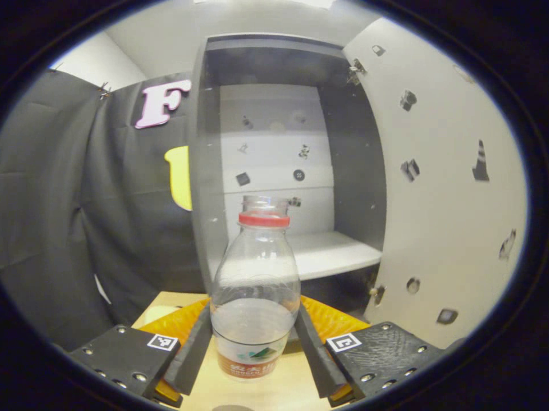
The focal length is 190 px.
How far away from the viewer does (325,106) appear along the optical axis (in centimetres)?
53.8

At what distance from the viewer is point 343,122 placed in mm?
462

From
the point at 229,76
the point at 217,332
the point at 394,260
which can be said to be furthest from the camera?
the point at 229,76

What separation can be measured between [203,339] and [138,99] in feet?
3.84

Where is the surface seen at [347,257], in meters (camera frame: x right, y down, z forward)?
(0.163, 0.128, 0.363)

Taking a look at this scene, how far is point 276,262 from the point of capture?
103mm

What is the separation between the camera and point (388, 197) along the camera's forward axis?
0.33 m

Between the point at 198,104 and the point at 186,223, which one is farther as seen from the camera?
the point at 186,223

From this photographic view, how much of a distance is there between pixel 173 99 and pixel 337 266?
3.441ft

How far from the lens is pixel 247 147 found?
54.6 cm

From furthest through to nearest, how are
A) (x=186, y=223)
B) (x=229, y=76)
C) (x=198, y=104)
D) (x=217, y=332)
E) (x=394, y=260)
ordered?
(x=186, y=223) > (x=229, y=76) > (x=394, y=260) > (x=198, y=104) > (x=217, y=332)

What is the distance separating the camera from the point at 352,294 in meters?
0.46

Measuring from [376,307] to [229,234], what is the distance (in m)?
0.49

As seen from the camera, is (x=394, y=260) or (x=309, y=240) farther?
(x=309, y=240)

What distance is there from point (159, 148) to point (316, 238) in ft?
2.44

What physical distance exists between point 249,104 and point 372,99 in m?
0.41

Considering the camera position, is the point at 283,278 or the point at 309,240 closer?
the point at 283,278

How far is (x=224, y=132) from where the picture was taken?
0.53 metres

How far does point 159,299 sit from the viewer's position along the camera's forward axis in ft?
1.94

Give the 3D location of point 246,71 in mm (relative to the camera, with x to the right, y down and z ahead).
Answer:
(-72, -486, 423)

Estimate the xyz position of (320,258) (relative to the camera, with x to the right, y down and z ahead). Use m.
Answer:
(0.103, 0.130, 0.378)

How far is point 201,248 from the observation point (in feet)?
0.81

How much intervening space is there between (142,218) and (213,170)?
488 millimetres
